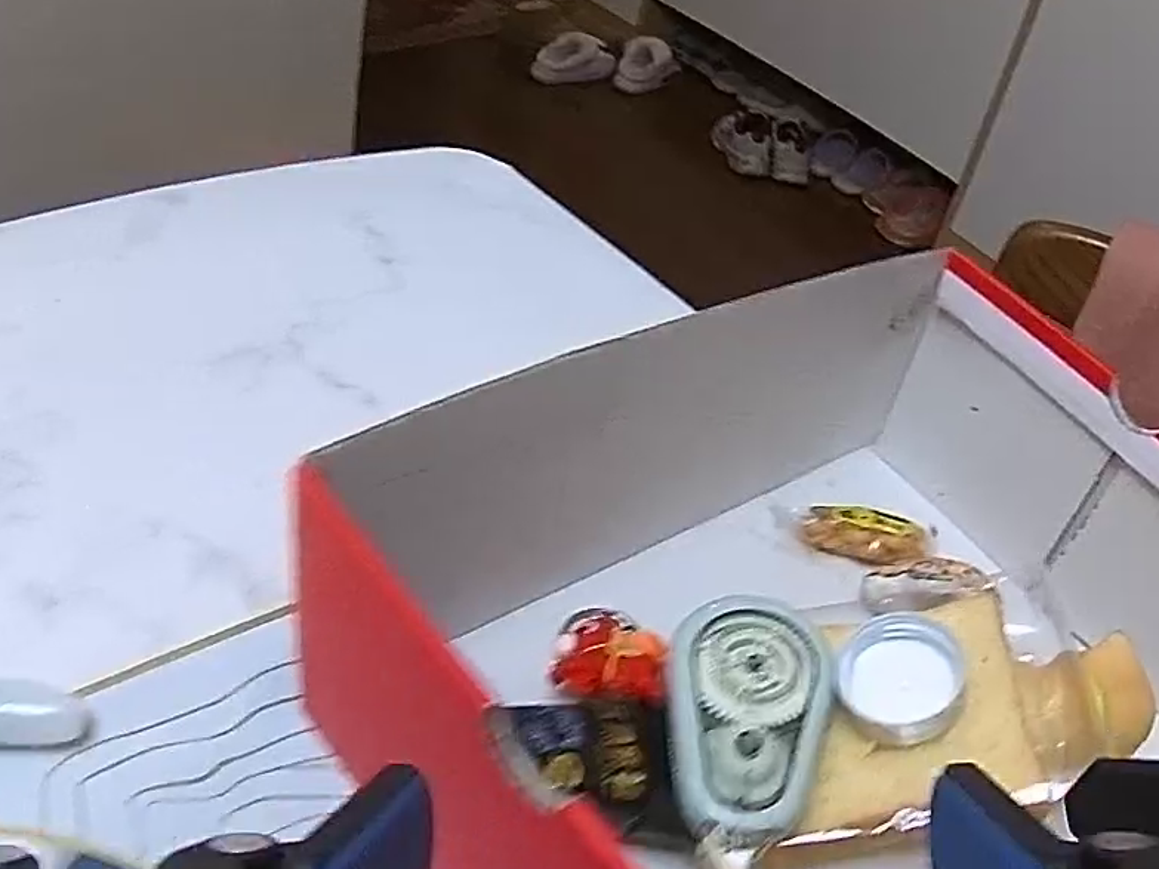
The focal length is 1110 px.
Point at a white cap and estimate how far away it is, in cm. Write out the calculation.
Position in the image: (900, 674)
Opposite edges: (835, 681), (965, 681)
Size in the image = 965 - 835 = 130 px
True size ≈ 4.1 cm
Distance = focal length · true size / size in the image = 1110 · 4.1 / 130 = 35.0 cm
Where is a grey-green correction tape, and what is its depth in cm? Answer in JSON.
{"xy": [745, 718], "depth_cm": 32.4}
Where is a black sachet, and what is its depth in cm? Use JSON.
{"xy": [582, 749], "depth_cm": 31.5}
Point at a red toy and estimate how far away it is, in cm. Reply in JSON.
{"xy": [606, 650], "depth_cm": 35.9}
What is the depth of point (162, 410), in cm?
41.8
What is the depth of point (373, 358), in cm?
47.0
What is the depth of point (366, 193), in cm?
56.1
